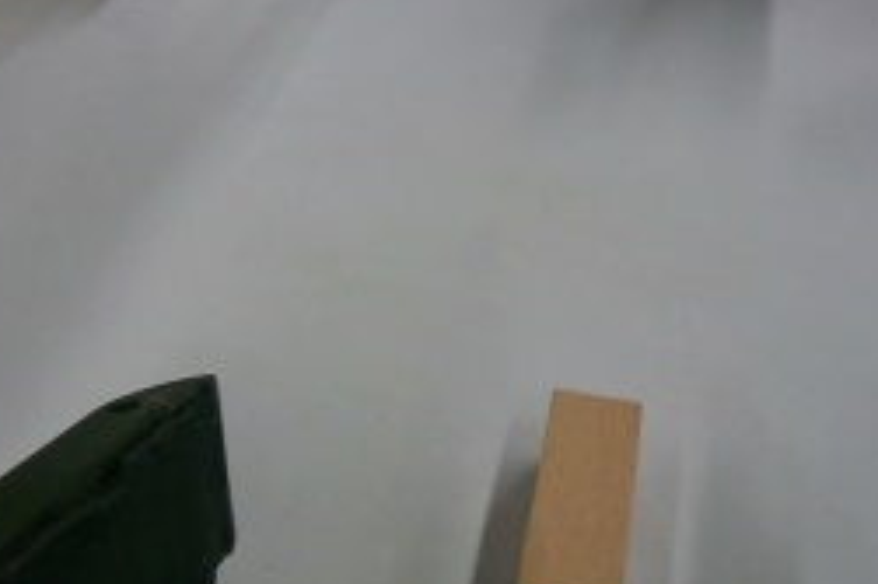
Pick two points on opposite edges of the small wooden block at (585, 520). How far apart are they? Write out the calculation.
Physical span ≈ 1.5 cm
Endpoints: (531, 513), (628, 527)
Span in pixels = √((628 - 531)² + (527 - 513)²) = 98 px
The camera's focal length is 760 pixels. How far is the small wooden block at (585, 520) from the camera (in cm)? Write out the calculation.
Distance from the camera = focal length × physical span / span in pixels = 760 × 1.5 / 98 = 11.6 cm
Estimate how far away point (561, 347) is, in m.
0.163
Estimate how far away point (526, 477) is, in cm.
14.5
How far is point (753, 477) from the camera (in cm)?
14.8
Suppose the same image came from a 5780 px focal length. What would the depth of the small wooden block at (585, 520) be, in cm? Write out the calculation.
Distance from the camera = focal length × physical span / span in pixels = 5780 × 1.5 / 98 = 88.5 cm
